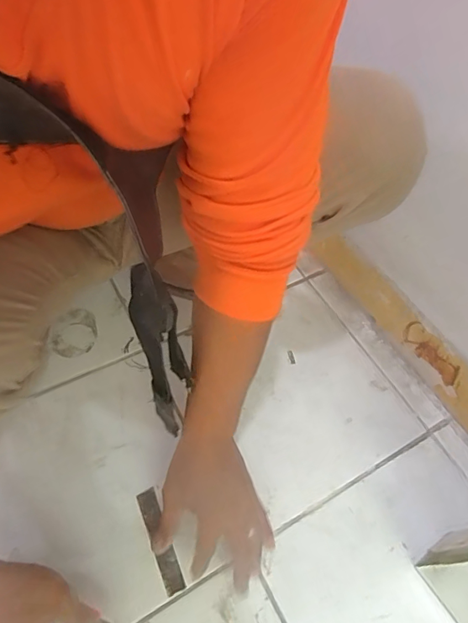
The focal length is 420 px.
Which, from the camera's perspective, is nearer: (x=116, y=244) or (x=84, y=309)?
(x=116, y=244)

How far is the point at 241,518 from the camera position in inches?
17.72

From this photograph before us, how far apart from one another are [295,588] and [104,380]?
35.5 centimetres

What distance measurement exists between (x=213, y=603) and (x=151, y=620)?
66 millimetres

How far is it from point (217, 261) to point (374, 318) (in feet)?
1.379

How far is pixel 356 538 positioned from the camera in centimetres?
52.2

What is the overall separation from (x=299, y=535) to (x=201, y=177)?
1.433 feet

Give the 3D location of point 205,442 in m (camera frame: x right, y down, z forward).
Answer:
(-0.030, 0.135, 0.444)

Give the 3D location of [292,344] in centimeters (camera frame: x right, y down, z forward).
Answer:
(8.8, 5.0, 64.8)

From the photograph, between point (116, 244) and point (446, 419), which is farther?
point (446, 419)

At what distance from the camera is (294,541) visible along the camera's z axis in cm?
51.3

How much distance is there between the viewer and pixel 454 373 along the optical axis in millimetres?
583

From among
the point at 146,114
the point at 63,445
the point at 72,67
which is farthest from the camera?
the point at 63,445

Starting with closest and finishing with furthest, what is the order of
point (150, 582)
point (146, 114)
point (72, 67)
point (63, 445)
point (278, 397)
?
point (72, 67) → point (146, 114) → point (150, 582) → point (63, 445) → point (278, 397)

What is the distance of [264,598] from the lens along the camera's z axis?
1.570 feet

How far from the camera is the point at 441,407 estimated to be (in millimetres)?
617

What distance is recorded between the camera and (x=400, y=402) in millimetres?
619

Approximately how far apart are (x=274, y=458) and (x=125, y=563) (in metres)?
0.210

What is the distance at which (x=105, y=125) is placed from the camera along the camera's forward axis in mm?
230

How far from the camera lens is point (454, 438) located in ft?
1.957

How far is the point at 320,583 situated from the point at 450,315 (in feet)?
1.171

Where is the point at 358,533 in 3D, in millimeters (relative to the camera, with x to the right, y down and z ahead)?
(150, 266, 526)

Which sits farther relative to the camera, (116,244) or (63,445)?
(63,445)
